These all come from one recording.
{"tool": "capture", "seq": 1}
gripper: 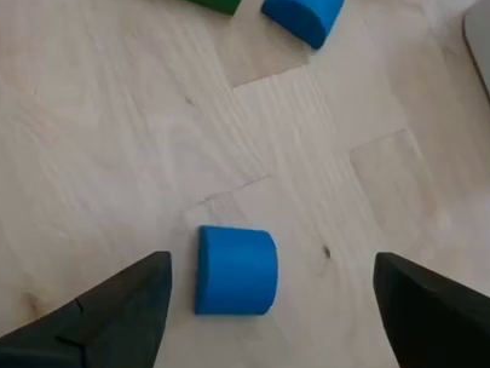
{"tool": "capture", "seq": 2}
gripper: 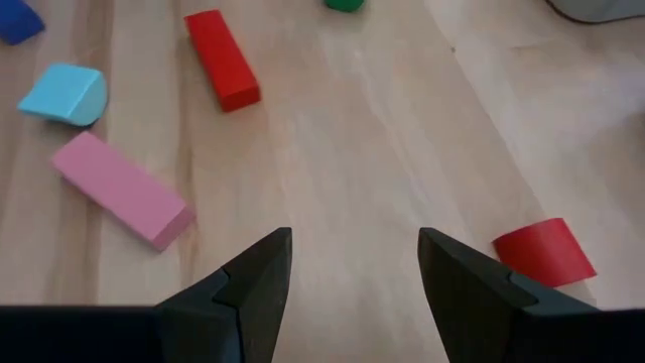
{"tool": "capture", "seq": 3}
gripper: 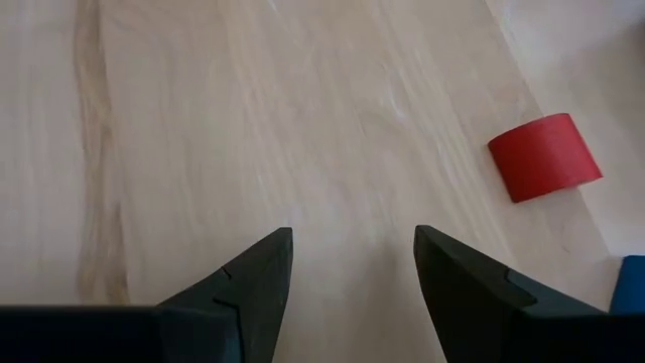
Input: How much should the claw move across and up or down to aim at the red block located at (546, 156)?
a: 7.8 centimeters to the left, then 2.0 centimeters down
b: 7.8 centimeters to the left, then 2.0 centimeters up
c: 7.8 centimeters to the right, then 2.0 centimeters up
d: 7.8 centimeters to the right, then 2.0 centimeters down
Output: c
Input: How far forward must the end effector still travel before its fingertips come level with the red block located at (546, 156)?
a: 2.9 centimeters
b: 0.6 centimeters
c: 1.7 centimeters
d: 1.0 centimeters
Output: a
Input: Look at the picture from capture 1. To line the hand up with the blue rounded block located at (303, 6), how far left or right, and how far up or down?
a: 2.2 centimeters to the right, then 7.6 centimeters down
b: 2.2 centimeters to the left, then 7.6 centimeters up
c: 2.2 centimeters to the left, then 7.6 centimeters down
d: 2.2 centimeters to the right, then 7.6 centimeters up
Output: d
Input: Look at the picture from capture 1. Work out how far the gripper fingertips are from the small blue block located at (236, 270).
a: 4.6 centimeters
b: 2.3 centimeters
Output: a
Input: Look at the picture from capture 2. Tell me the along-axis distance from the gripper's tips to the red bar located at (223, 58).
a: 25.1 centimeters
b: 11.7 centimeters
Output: b
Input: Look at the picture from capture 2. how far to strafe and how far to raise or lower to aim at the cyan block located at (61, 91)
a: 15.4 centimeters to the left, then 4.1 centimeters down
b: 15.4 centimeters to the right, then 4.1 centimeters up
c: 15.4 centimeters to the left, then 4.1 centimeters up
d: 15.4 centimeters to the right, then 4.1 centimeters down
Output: c
